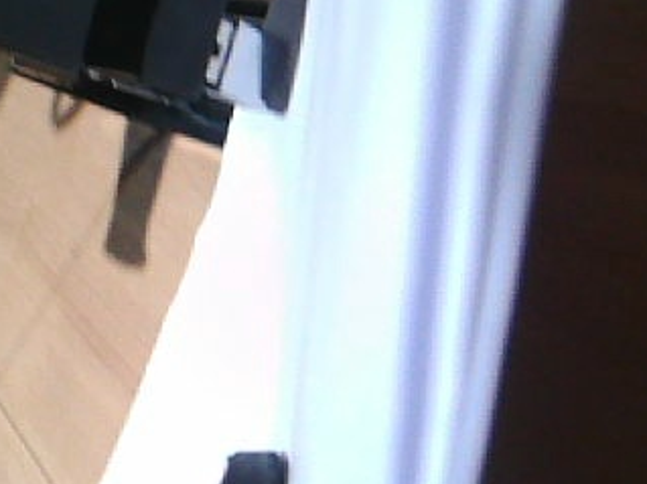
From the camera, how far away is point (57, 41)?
19.8 centimetres

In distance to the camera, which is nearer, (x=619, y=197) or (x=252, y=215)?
(x=619, y=197)

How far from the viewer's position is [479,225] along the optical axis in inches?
2.87

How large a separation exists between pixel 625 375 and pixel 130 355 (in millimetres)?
167

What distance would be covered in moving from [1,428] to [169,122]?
139mm

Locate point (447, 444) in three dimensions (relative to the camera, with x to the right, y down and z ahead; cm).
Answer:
(0.9, 1.4, 7.0)

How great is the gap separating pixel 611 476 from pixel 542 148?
2.57 inches

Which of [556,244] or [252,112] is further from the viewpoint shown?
[252,112]

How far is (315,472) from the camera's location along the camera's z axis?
10.4cm

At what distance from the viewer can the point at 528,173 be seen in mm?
205

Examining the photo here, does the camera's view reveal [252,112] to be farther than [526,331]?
Yes

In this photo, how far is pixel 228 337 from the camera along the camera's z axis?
10.16 inches

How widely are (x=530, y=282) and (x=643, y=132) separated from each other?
0.035m

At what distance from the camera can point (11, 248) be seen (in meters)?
0.385

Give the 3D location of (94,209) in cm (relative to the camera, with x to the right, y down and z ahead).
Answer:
(-7.8, -1.1, 34.1)

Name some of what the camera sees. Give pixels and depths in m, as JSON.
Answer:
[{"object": "sheet", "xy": [386, 329], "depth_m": 0.072}, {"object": "stapler", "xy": [145, 23], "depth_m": 0.215}]

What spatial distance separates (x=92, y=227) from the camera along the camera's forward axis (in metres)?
0.339

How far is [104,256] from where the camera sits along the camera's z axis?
330 millimetres
